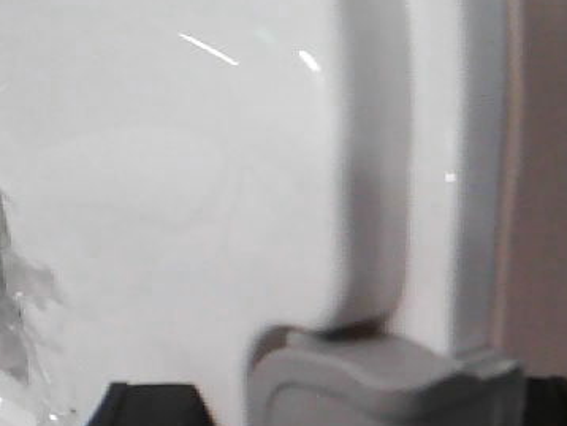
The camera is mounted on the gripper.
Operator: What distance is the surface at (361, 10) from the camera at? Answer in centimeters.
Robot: That's 8.1 cm.
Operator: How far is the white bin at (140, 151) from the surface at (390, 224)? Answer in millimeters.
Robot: That's roughly 40 mm.
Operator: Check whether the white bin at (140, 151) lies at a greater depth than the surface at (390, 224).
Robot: yes
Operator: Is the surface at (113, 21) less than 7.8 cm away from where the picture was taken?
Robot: no
